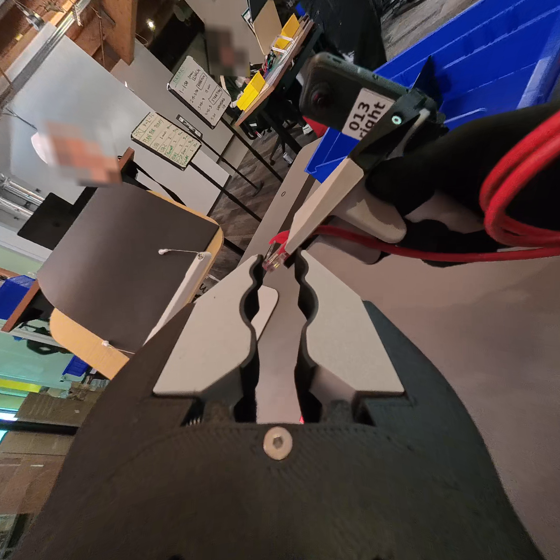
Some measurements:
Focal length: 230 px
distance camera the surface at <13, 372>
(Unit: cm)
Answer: 336.4 cm.
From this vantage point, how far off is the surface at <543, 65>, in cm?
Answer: 25.0 cm.
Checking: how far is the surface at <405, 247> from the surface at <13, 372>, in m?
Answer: 5.221 m.
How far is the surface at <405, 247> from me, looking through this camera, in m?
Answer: 0.167 m.
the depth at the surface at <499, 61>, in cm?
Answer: 33.0 cm.
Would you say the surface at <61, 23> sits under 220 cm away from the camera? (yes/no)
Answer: No.
